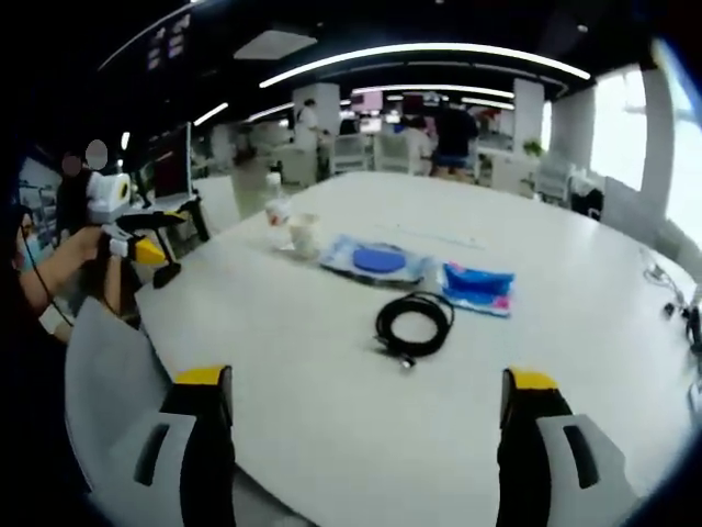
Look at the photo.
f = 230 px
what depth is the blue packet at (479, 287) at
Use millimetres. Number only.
355
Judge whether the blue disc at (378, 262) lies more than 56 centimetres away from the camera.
no
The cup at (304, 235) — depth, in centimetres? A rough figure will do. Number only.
45
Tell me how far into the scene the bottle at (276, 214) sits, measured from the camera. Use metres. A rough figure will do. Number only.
0.48
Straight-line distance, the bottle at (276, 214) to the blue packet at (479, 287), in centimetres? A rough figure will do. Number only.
43
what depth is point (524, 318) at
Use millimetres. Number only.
307
